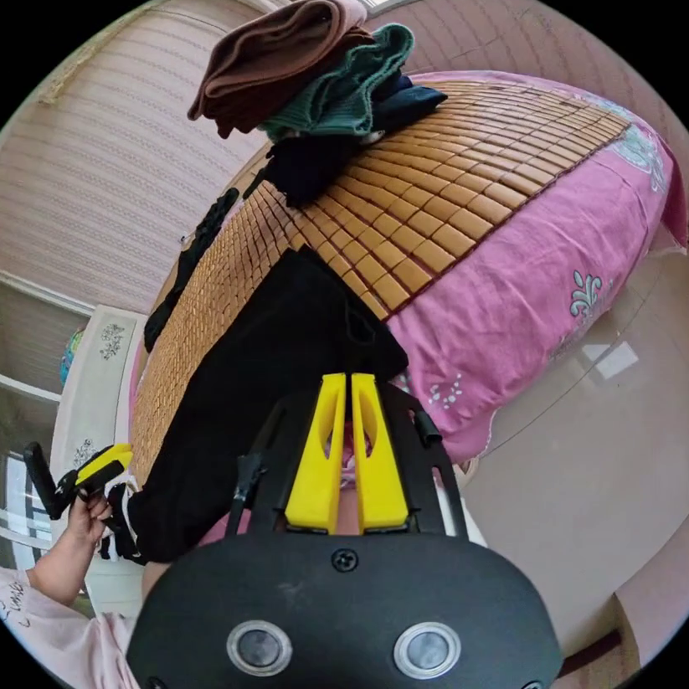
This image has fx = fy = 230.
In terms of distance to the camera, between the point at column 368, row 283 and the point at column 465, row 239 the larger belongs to the point at column 368, row 283.
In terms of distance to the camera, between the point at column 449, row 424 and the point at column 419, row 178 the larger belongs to the point at column 419, row 178.
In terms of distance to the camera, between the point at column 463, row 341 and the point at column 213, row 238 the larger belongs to the point at column 213, row 238.
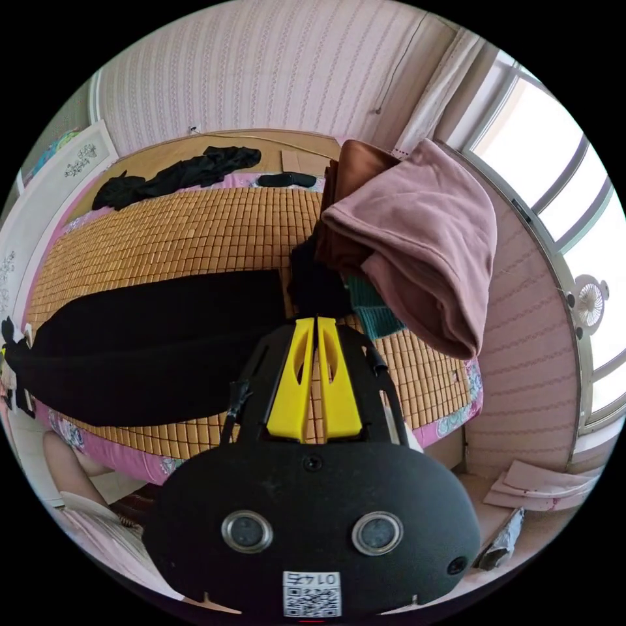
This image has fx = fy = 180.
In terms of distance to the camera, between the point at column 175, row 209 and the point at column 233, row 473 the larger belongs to the point at column 175, row 209.
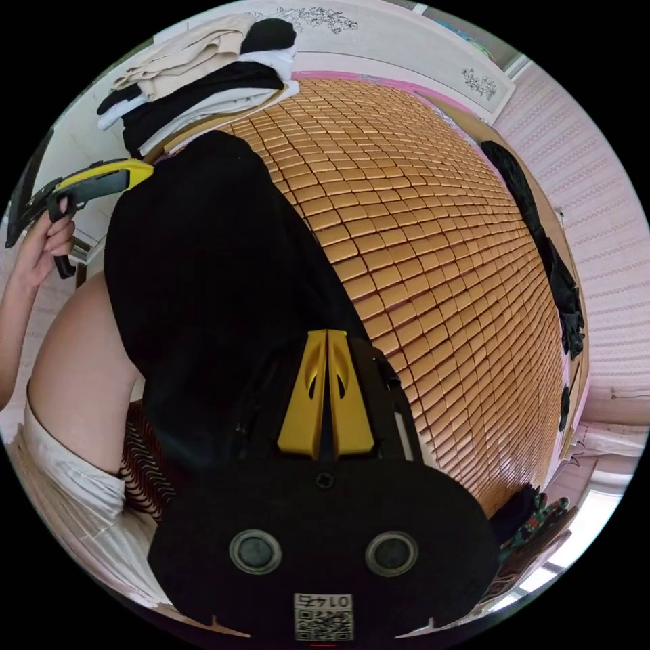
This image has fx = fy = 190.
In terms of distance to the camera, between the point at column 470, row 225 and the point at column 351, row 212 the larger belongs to the point at column 470, row 225.
